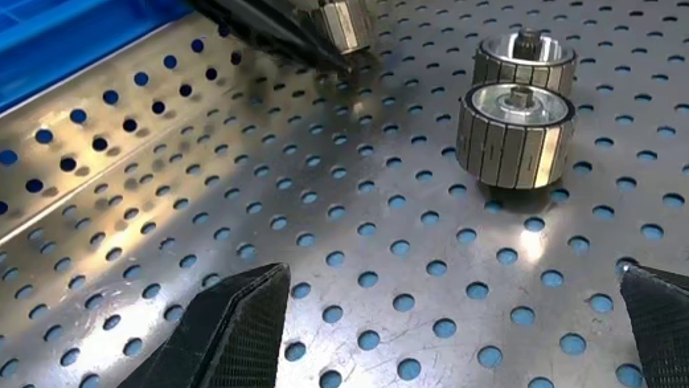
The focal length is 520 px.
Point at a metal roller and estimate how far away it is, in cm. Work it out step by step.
Location: (516, 129)
Opposite edges: (458, 130), (568, 142)
Apparent size = √((568 − 458)² + (142 − 130)²) = 111 px
Real size ≈ 3.4 cm
Distance = focal length × real size / apparent size = 520 × 3.4 / 111 = 15.9 cm
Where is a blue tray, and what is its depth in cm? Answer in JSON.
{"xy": [78, 20], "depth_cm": 20.8}
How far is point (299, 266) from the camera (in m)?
0.168
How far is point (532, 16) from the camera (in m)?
0.253
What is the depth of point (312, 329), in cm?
15.0
